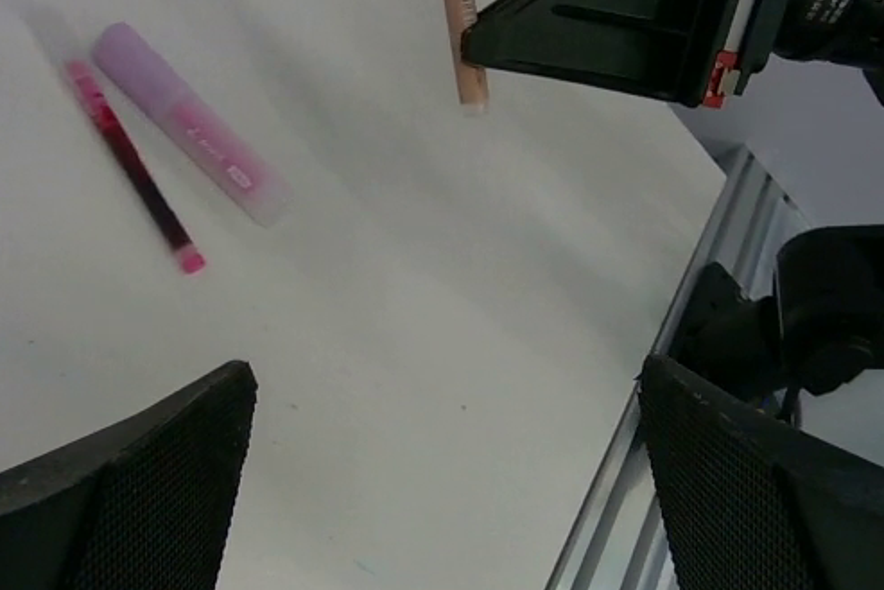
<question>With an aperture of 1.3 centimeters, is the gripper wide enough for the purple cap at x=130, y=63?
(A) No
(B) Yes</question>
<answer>(A) No</answer>
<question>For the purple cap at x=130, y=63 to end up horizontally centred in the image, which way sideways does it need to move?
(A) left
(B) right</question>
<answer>(B) right</answer>
